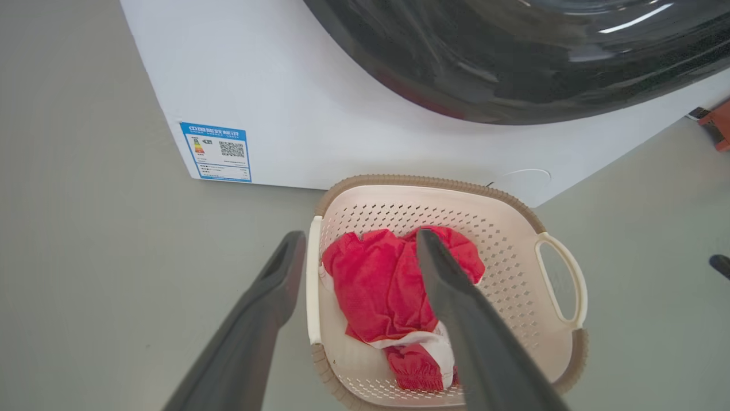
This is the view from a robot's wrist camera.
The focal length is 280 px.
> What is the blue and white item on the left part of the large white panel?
It is a label sticker with a QR code on it.
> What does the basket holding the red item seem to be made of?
Plastic
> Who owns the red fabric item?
Can't tell from the photo
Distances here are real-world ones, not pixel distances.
> how far apart the spot at pixel x=137, y=210 and the spot at pixel x=143, y=259
About 73mm.
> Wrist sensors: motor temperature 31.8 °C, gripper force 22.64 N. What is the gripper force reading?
The gripper force reading is 22.64 N.
> Not the pixel distance, the real one: how far is the spot at pixel x=66, y=23 from the basket @ x=507, y=245?
About 837mm.
